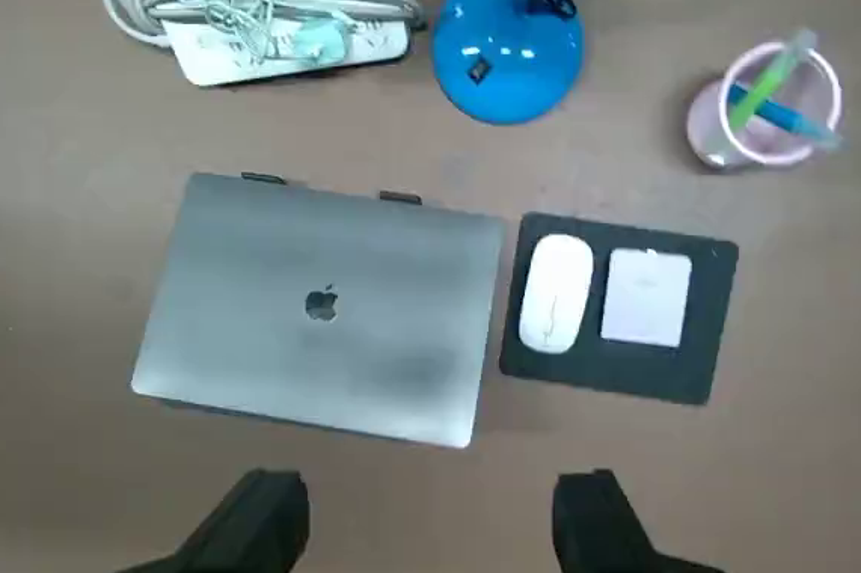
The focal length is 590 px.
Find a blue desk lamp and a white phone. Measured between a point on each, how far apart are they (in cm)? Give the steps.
Blue desk lamp: pixel (507, 44), depth ≈ 53.0 cm
White phone: pixel (649, 299), depth ≈ 55.8 cm
Gap in the image plane ≈ 27.0 cm
Depth gap = 55.8 − 53.0 = 2.8 cm
Straight-line distance = √(gap in the image plane² + depth gap²) = √(27.0² + 2.8²) = 27.1 cm
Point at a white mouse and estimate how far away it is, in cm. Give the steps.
Location: (555, 291)
Edges: (542, 352), (569, 236)
Apparent size = √((569 − 542)² + (352 − 236)²) = 119 px
True size ≈ 11.4 cm
Depth = focal length × true size ÷ apparent size = 590 × 11.4 ÷ 119 = 56.5 cm
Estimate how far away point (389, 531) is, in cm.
61.7
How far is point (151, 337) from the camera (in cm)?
52.5
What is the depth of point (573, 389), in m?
0.582
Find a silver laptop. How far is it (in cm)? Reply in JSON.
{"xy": [324, 308], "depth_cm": 52.7}
